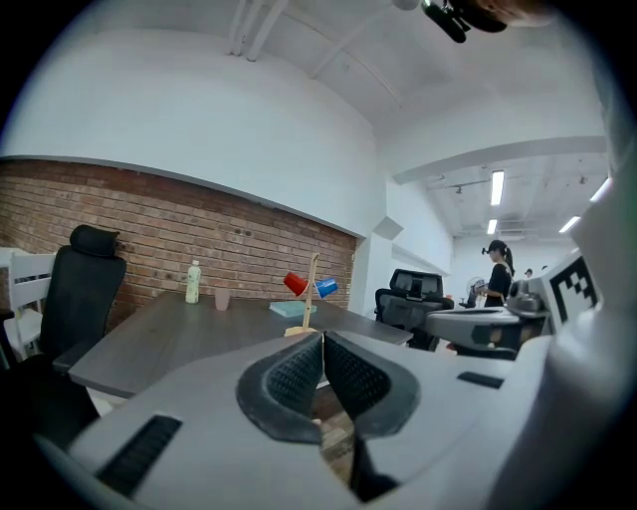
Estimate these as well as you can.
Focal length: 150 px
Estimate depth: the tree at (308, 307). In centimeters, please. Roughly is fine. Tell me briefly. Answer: The camera is separated from the tree at (308, 307) by 56 cm.
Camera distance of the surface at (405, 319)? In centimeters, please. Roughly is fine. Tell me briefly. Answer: Looking through the camera, the surface at (405, 319) is about 91 cm away.
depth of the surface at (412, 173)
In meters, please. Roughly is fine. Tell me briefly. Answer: The surface at (412, 173) lies at roughly 1.35 m from the camera.
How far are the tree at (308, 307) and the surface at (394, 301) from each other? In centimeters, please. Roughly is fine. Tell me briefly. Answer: As the crow flies, the tree at (308, 307) to the surface at (394, 301) is 66 cm.
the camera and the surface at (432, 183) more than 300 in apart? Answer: no
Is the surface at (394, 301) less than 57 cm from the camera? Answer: no
